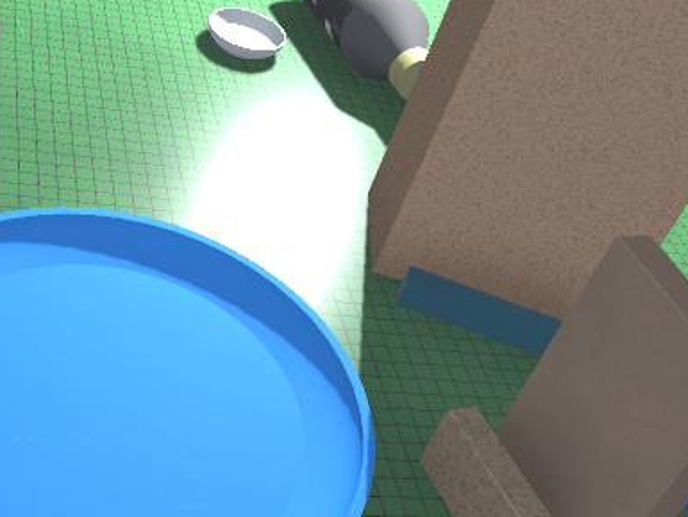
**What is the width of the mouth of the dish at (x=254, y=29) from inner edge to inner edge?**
49 mm

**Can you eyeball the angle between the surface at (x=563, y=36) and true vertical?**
0 deg

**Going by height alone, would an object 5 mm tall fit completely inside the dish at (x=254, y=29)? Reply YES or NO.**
YES

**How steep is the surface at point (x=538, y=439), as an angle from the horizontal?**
90 deg

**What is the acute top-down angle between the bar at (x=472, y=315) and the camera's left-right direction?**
9 deg

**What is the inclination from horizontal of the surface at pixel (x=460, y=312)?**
89 deg

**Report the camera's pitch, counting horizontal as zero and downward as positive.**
36 deg

